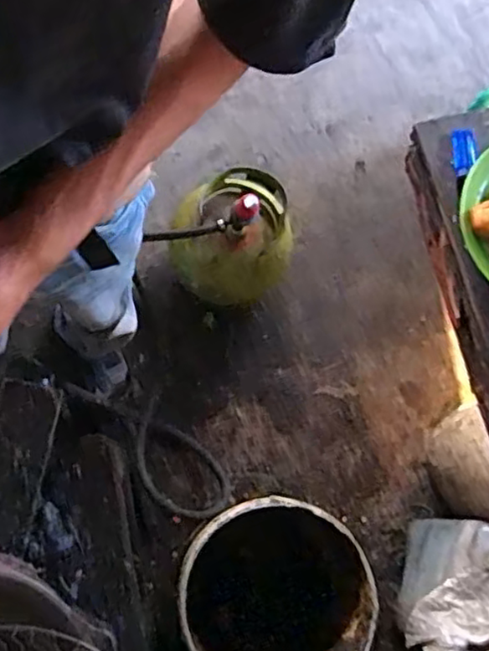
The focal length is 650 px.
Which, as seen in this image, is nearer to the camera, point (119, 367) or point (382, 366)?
point (119, 367)

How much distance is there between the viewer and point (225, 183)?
1.35 meters

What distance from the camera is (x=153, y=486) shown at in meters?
1.38

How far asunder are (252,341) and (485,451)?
21.02 inches

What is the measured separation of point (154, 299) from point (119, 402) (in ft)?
0.85

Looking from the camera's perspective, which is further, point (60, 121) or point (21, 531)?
point (21, 531)

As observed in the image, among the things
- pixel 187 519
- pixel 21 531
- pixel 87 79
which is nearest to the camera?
pixel 87 79

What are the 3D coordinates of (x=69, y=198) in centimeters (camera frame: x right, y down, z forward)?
(-12.0, -8.5, 42.6)

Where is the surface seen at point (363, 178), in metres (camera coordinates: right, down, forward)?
(0.277, -0.357, 1.635)

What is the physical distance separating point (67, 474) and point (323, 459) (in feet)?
2.42

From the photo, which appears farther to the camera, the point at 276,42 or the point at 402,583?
the point at 402,583

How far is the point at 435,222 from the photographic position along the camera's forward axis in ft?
2.71

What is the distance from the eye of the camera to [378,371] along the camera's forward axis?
1585 millimetres

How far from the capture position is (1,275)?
417 millimetres

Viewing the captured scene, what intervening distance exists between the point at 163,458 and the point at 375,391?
52.4cm

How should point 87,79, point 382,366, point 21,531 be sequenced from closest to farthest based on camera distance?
point 87,79 < point 21,531 < point 382,366

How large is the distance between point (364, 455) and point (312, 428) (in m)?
0.13

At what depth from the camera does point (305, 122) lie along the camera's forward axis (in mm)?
1660

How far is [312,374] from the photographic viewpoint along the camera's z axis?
60.93 inches

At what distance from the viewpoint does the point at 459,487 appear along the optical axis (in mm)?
1415

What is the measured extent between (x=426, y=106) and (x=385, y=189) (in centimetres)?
27.1

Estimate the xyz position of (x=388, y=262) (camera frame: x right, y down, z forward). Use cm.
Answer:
(33.2, -15.1, 161.7)

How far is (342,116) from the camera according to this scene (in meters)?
1.68
